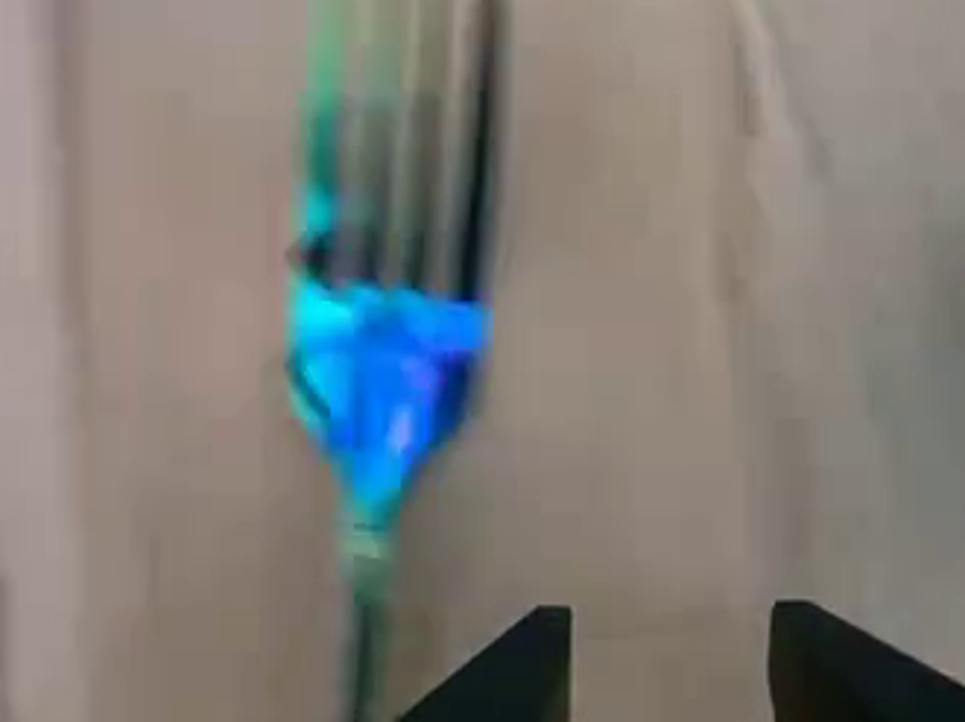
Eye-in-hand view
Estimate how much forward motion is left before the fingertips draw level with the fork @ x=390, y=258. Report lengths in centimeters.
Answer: 3.0
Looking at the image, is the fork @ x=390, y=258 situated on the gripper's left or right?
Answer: left
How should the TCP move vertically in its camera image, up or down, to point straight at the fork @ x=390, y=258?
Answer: up
